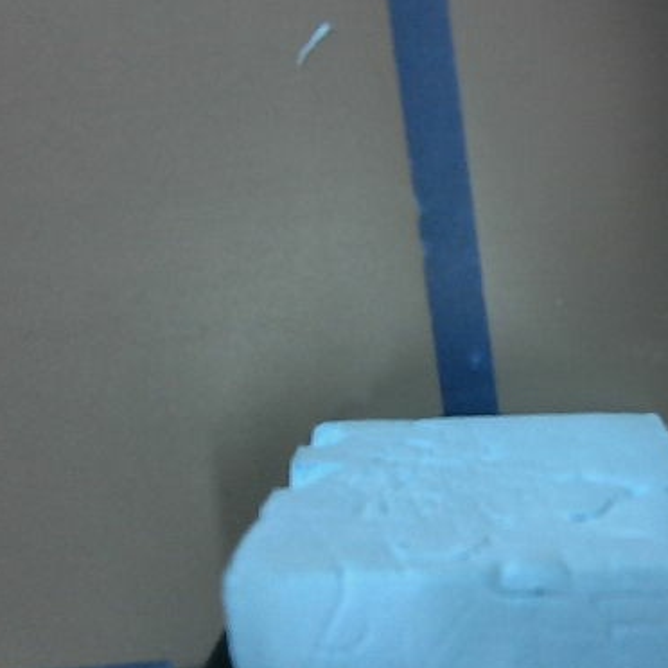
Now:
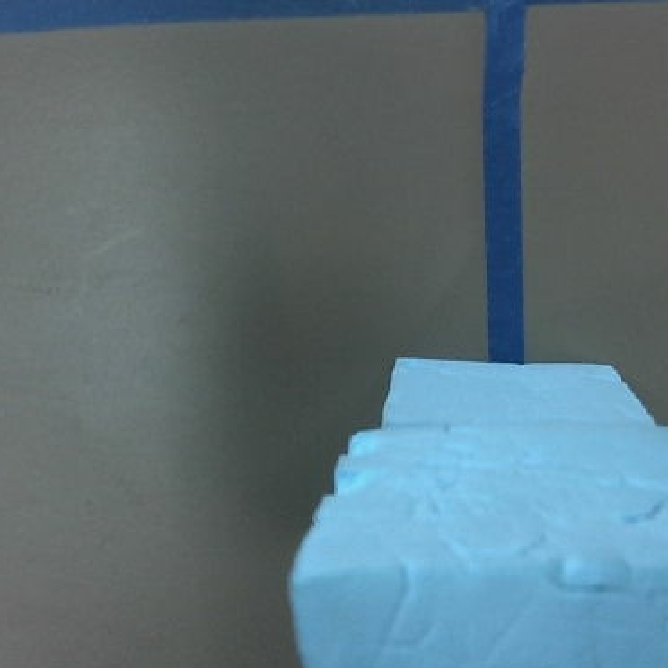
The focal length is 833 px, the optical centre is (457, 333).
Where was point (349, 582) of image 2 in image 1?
moved
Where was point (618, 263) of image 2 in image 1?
out of view
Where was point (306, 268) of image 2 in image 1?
out of view
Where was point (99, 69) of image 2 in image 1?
out of view
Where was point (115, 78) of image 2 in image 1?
out of view
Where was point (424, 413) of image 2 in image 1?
out of view
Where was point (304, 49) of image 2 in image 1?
out of view
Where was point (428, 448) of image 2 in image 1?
moved
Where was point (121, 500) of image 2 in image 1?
out of view
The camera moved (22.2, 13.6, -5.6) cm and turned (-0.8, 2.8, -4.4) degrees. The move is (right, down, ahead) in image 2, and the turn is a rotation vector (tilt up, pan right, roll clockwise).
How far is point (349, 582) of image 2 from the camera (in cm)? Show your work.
Same point in image 1: it moved, so can't triangulate
Estimated depth ≈ 10.4 cm
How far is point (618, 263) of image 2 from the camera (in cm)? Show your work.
Same point in image 1: out of view, so can't triangulate
Estimated depth ≈ 22.7 cm
